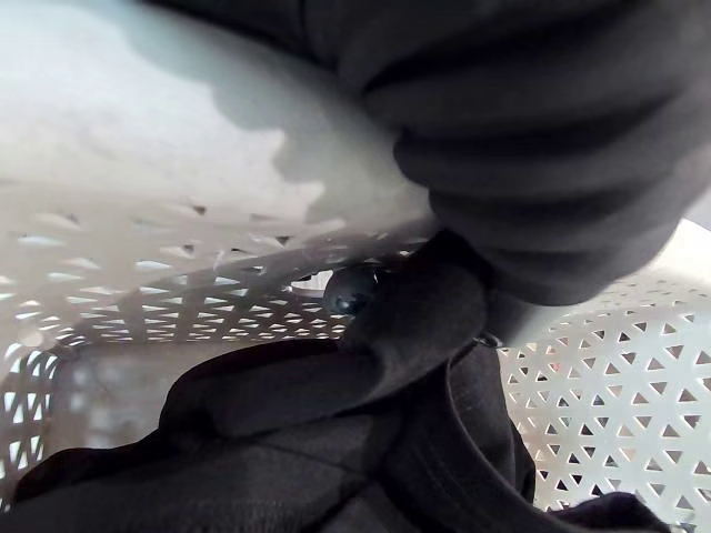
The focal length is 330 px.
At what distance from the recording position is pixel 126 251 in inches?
3.50

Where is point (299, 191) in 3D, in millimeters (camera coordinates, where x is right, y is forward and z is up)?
(-14, 71, 18)

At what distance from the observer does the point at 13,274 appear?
0.094m

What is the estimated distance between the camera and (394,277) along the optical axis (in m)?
0.086

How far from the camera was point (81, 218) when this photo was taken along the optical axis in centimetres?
7.4

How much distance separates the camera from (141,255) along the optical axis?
9.2cm

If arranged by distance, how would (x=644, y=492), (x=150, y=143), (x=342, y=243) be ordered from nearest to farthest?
1. (x=150, y=143)
2. (x=342, y=243)
3. (x=644, y=492)

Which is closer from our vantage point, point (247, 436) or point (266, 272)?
point (247, 436)

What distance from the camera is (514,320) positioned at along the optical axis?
0.288ft

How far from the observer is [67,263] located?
0.309 feet

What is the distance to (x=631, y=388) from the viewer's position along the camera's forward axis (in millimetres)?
193

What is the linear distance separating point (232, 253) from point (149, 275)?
3.0 cm

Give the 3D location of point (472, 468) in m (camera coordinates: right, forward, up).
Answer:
(0.023, 0.070, -0.040)

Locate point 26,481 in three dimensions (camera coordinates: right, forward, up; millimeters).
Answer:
(-83, 80, -50)

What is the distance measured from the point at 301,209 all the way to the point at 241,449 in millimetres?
52

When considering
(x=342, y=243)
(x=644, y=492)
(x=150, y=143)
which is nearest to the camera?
(x=150, y=143)

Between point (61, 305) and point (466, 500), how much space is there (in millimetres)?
143

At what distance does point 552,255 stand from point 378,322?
0.041m

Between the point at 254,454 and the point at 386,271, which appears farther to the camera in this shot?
the point at 386,271

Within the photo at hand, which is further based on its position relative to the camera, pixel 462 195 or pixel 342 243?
pixel 342 243

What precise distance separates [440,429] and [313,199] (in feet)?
0.194

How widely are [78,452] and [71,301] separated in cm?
5.8

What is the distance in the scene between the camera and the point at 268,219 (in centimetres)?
7.7
